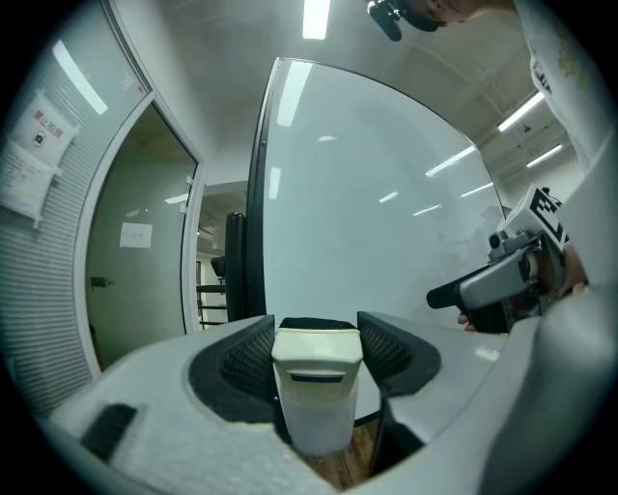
**Question:** Tell me the distance between the surface at (401, 266) and the surface at (420, 290). (in centimeters)
**Answer:** They're about 5.2 centimetres apart.

**Question:** Give me the range from the camera to the surface at (420, 290). (in centimeters)
**Answer:** Around 18.4 centimetres.

**Question:** Camera distance of the surface at (363, 174) in centimeters?
**Answer:** Looks like 20.2 centimetres.

**Question:** The surface at (239, 204): how much farther than the surface at (298, 203) in centimeters?
**Answer:** by 311.7 centimetres

**Question:** The surface at (399, 190) is how far from the surface at (298, 203) in centimeters?
**Answer:** Estimated: 17.1 centimetres.

